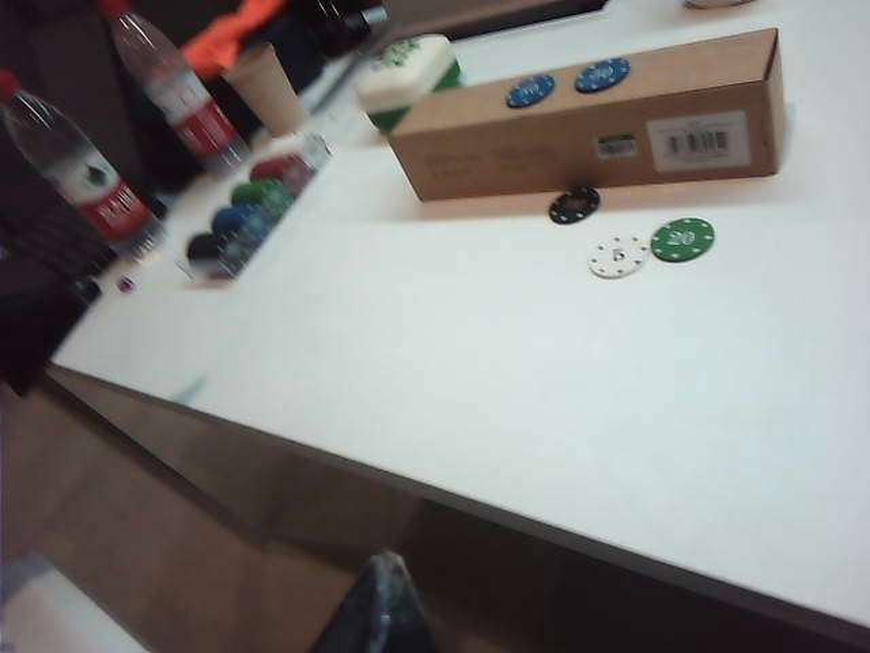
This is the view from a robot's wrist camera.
Input: the white chip at pixel 620,255 how wide
Answer in a sentence.
Output: To fit around the white chip at pixel 620,255, the fingers should spread 3.7 cm.
Input: Compute the norm of the vector from the black poker chip at pixel 572,204 to the green chip at pixel 681,241. Answer in a sentence.
Output: A straight line from the black poker chip at pixel 572,204 to the green chip at pixel 681,241 would be 9.8 cm long.
Input: How far away from the viewer does the black poker chip at pixel 572,204 sit? Answer in a sentence.
Output: The z-distance from the camera to the black poker chip at pixel 572,204 is 46.7 cm.
